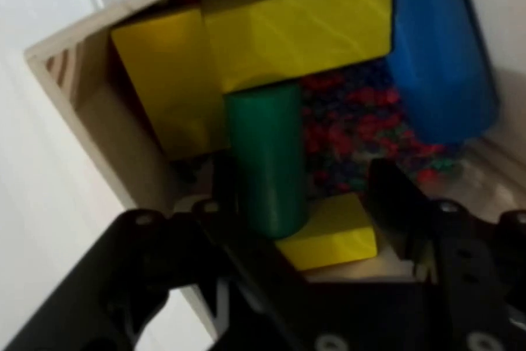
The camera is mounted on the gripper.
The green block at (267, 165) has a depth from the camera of 159 mm.
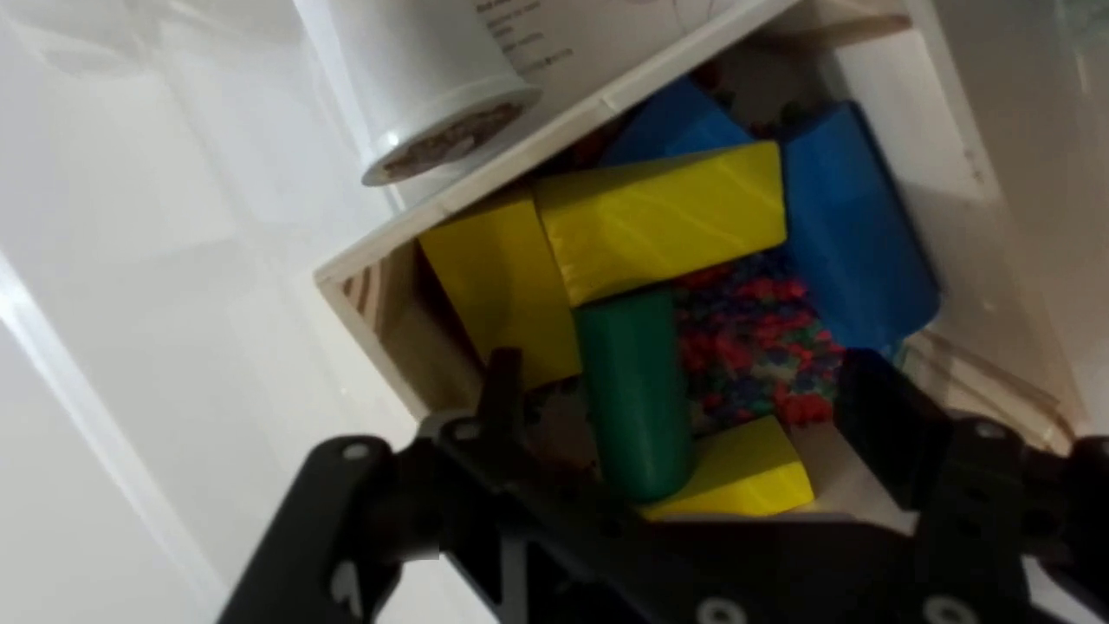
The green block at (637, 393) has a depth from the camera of 176 mm.
